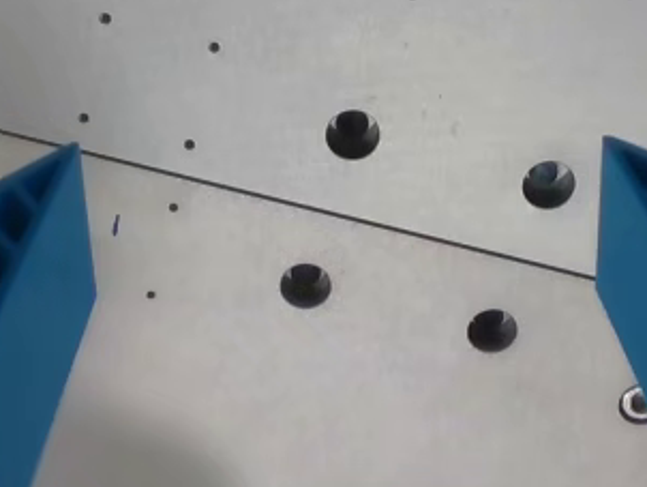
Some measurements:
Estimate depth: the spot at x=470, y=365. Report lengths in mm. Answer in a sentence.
The spot at x=470, y=365 appears at a camera distance of 473 millimetres.

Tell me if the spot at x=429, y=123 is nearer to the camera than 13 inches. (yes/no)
No.

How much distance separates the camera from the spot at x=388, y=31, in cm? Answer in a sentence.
The z-distance from the camera to the spot at x=388, y=31 is 41.7 centimetres.

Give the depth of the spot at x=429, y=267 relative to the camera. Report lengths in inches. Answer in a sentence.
The range from the camera to the spot at x=429, y=267 is 17.9 inches.

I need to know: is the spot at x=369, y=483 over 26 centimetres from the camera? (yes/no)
Yes.

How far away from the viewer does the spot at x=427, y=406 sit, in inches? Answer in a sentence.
The range from the camera to the spot at x=427, y=406 is 19.0 inches.

